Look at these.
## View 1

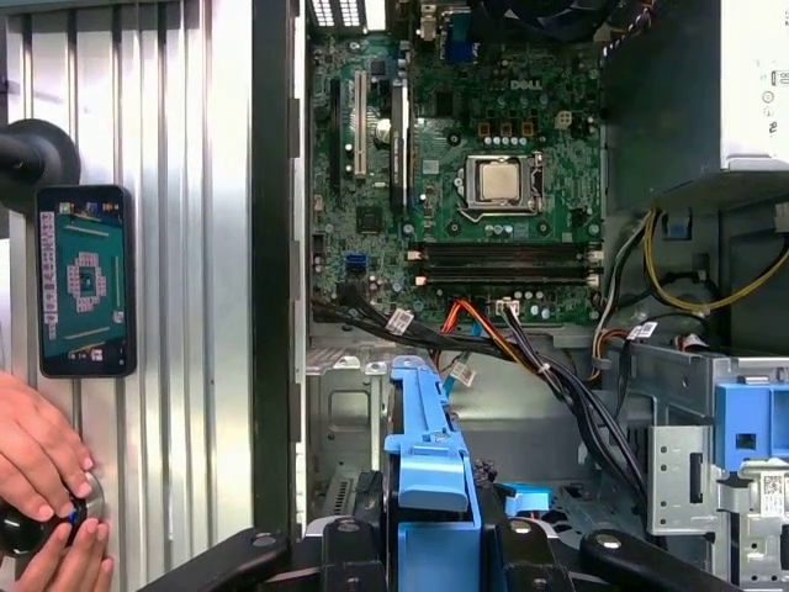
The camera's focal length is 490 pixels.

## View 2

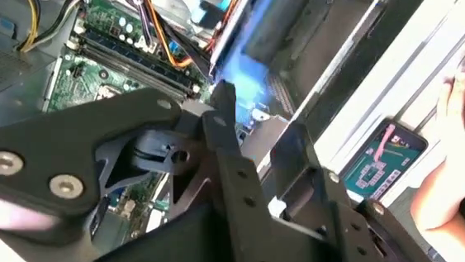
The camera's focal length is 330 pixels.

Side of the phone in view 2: right.
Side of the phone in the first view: left.
